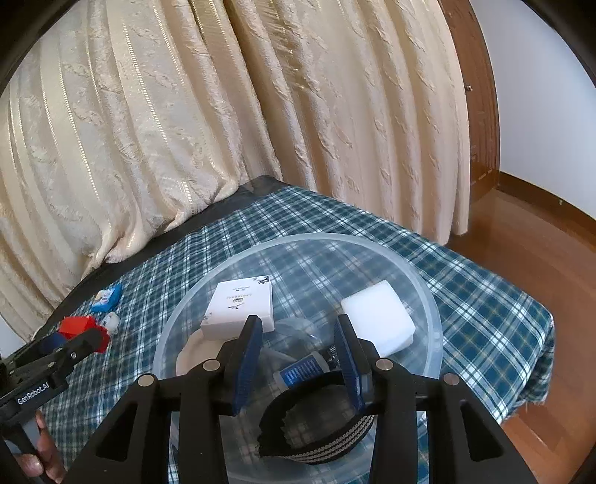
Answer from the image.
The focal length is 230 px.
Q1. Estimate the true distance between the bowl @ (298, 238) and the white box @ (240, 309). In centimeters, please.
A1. About 10.2 cm.

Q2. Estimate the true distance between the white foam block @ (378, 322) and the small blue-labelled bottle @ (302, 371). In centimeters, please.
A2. About 6.0 cm.

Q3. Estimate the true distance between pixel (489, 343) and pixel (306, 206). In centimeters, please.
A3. About 32.2 cm.

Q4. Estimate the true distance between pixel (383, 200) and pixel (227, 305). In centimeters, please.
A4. About 84.8 cm.

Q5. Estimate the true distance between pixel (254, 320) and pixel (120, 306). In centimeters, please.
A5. About 35.0 cm.

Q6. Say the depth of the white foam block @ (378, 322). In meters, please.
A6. Its depth is about 0.144 m.

